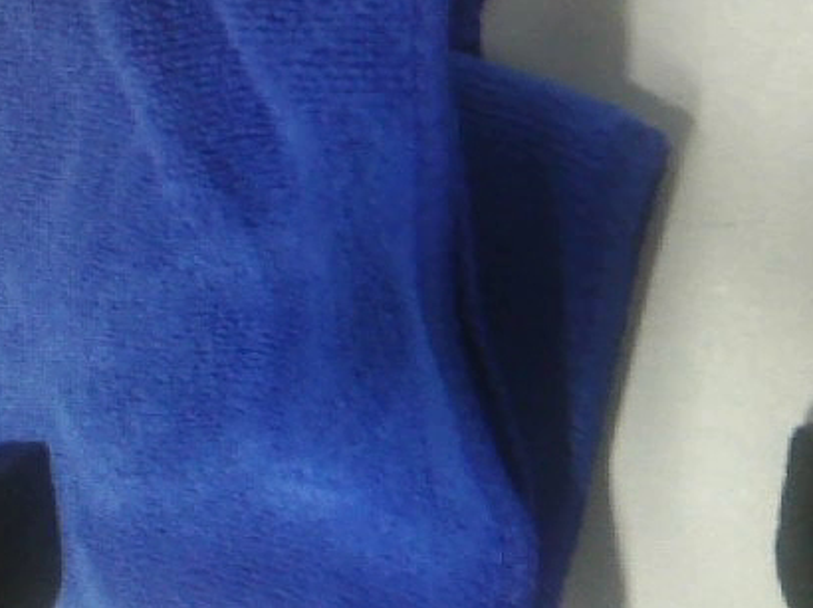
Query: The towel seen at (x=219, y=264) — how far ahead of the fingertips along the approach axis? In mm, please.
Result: 29 mm
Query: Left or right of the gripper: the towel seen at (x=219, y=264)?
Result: Left
